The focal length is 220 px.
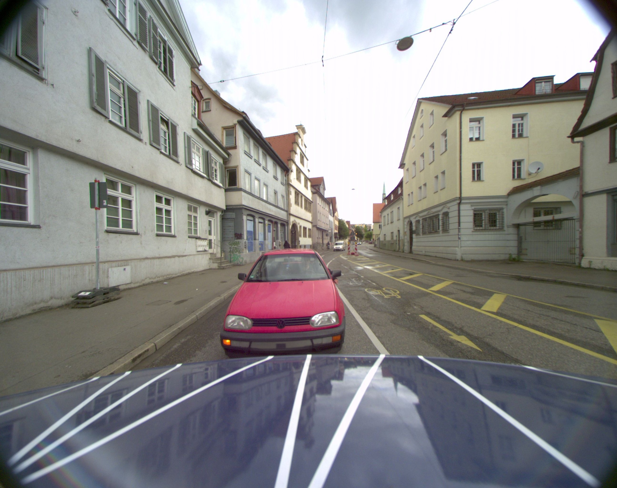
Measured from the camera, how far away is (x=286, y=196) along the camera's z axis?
23.5 m

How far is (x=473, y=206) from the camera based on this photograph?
1537cm

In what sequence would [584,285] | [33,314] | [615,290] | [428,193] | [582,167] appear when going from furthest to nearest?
[428,193] > [582,167] > [584,285] > [615,290] > [33,314]

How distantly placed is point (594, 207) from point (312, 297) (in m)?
15.1

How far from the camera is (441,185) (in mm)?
17633

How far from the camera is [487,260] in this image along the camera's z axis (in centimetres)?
1525

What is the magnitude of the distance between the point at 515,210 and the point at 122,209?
21.2m

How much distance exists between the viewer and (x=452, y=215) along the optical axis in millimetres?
16242

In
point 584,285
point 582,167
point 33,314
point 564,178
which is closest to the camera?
point 33,314

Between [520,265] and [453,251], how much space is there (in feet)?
12.2

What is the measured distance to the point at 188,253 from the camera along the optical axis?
33.3ft

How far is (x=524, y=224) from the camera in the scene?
1413 cm

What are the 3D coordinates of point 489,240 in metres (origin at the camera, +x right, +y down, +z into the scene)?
(12.69, -0.42, 15.32)

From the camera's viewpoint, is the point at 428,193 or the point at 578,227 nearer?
the point at 578,227

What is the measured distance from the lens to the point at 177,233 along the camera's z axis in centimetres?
938

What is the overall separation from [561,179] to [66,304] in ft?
68.0

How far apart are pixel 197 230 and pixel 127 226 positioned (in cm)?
420

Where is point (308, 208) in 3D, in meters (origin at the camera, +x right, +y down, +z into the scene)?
(-0.20, -5.64, 32.07)

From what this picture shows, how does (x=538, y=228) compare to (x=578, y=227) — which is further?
(x=538, y=228)

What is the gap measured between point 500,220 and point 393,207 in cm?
1780

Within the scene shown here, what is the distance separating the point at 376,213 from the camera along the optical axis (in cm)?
6180

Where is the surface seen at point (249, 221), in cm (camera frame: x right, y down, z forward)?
(-433, -181, 1560)

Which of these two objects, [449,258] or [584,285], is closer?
[584,285]
